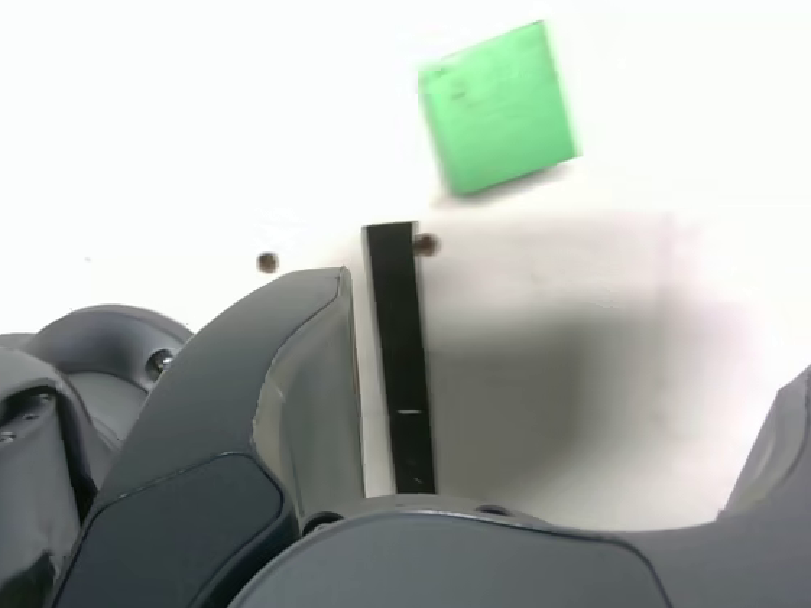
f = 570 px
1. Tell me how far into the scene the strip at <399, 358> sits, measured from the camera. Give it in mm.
approximately 236 mm
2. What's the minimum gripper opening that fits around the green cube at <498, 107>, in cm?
approximately 3.9 cm
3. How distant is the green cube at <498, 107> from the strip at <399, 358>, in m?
approximately 0.108 m
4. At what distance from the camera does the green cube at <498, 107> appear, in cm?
approximately 16.5 cm
